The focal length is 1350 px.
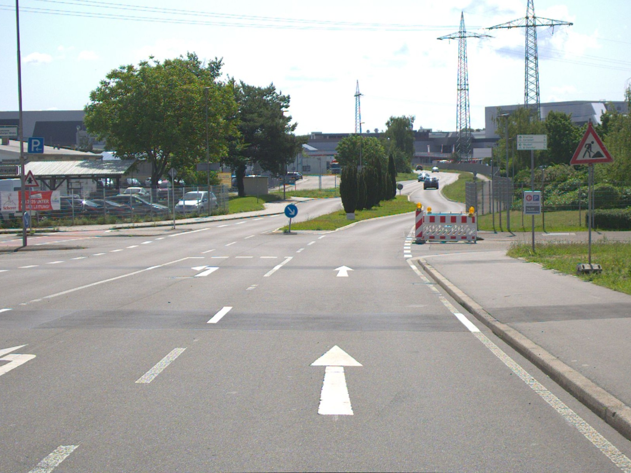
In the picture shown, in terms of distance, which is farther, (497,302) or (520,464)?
(497,302)

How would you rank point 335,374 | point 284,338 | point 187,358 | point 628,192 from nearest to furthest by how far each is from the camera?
point 335,374, point 187,358, point 284,338, point 628,192

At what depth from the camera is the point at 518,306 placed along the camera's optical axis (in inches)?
765

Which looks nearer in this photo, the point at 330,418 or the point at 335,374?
the point at 330,418

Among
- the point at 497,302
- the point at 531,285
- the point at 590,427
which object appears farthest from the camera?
the point at 531,285

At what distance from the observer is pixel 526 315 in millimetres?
17925

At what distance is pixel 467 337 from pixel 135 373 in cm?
501

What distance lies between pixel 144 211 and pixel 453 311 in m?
57.9

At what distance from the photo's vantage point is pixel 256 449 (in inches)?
340

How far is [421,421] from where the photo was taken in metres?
9.82

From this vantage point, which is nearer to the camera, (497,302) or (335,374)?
(335,374)

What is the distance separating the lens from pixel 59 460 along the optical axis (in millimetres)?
8178

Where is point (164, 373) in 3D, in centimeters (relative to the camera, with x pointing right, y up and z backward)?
(-140, -127, -1258)

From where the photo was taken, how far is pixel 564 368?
12354mm

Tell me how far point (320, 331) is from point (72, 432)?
7780 mm

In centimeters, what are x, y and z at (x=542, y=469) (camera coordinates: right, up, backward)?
(136, -139, -807)

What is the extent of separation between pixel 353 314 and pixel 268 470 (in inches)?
443

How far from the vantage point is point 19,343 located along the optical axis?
15.2 meters

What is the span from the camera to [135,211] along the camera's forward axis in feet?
250

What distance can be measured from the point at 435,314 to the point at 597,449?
1081 cm

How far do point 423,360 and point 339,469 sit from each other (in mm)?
5970

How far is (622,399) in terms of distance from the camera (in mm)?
10279

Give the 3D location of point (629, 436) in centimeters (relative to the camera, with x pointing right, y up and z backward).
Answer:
(211, -134, -908)
